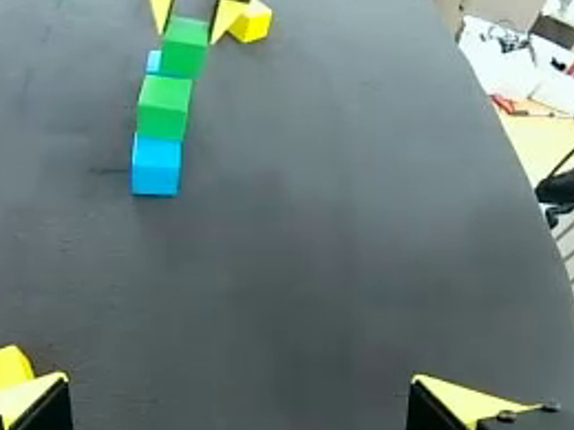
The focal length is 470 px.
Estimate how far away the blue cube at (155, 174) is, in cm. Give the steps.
Real span ≈ 3.6 cm
Opposite edges: (155, 140), (155, 195)
Apparent span = 195 − 140 = 55 px
Distance = focal length × real span / apparent span = 470 × 3.6 / 55 = 30.8 cm
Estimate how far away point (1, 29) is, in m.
0.39
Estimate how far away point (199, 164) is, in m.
0.33
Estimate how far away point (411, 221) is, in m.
0.34
